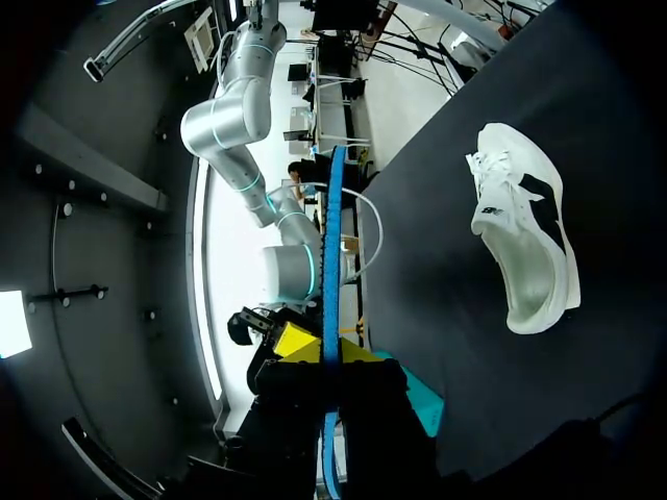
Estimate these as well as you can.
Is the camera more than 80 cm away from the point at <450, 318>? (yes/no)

no

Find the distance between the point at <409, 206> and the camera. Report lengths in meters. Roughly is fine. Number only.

0.59

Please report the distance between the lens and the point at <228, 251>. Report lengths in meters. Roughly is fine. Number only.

3.08

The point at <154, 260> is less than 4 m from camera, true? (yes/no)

yes

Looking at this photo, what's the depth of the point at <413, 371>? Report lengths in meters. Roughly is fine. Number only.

0.56

